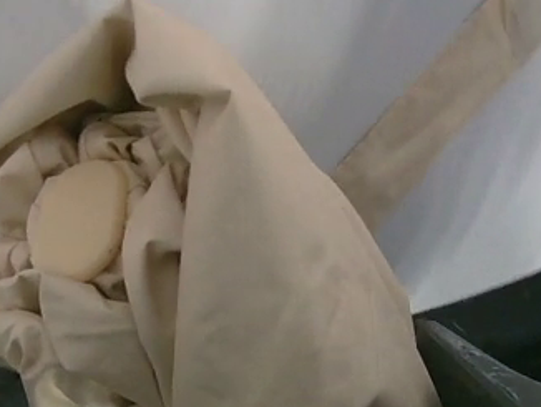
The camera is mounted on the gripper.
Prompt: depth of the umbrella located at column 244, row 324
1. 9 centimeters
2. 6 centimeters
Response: 1

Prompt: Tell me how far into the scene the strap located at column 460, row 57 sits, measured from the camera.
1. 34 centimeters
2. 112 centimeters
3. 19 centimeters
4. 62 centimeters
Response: 3

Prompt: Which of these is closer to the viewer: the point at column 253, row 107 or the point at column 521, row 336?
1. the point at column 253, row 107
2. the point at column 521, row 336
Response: 1

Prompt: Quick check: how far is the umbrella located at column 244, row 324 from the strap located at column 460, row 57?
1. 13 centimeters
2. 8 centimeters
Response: 1

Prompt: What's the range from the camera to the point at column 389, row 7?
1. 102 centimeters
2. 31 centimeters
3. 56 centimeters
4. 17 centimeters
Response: 4

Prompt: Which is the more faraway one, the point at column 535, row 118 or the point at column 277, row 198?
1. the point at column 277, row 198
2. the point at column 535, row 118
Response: 2

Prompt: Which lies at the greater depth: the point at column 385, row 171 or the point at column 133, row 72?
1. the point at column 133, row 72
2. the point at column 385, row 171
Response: 2

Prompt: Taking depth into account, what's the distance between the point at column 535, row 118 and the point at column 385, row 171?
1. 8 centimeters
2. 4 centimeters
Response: 1

